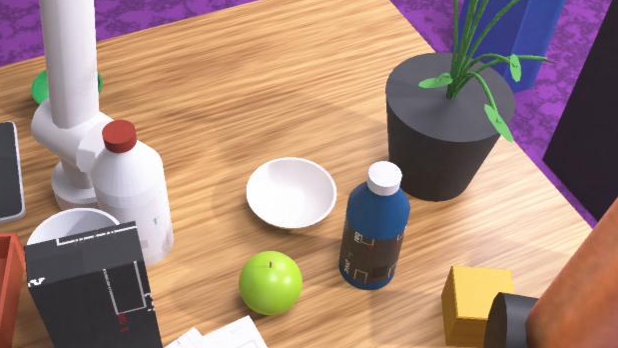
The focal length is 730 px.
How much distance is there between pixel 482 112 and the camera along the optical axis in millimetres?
768

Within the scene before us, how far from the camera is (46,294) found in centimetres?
54.8

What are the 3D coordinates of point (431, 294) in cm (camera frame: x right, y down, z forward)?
(12.7, 12.4, 76.6)

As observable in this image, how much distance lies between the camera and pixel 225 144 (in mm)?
886

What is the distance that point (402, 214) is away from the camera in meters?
0.689

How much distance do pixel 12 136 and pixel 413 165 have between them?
0.474 m

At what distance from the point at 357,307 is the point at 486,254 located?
15.9 cm

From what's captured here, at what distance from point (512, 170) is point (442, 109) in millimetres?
167

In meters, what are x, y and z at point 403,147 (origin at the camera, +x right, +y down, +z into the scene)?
(0.101, -0.028, 0.786)

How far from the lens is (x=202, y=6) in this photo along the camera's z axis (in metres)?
2.414

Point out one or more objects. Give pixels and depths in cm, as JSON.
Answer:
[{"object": "bowl", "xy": [291, 193], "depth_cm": 83.7}, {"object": "bottle", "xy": [373, 228], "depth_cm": 68.4}]

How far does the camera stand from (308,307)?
0.748 metres

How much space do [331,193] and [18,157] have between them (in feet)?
1.210

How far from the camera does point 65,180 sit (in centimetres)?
79.3

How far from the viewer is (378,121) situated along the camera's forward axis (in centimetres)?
92.4
